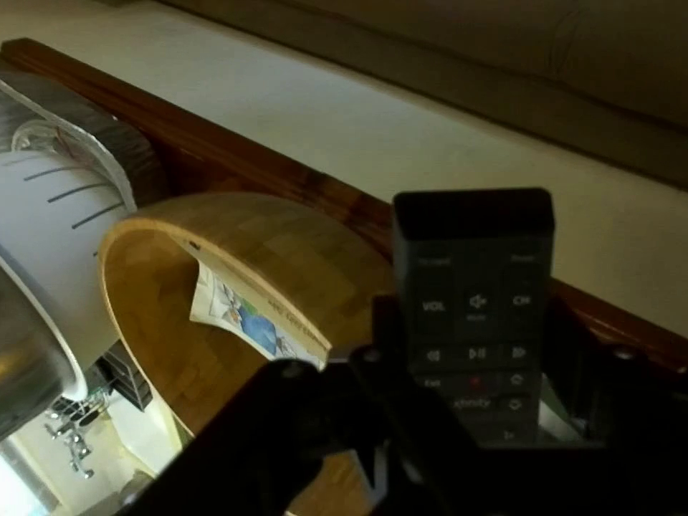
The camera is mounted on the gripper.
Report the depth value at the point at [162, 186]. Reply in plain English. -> In this image, the depth of the point at [162, 186] is roughly 49.9 centimetres.
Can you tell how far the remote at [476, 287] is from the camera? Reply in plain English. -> Measured from the camera, the remote at [476, 287] is 14.8 centimetres away.
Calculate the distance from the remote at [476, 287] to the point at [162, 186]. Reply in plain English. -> A straight line from the remote at [476, 287] to the point at [162, 186] would be 41.3 centimetres long.
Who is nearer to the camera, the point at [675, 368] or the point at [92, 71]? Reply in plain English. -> Of the point at [675, 368] and the point at [92, 71], the lower depth value goes to the point at [675, 368].
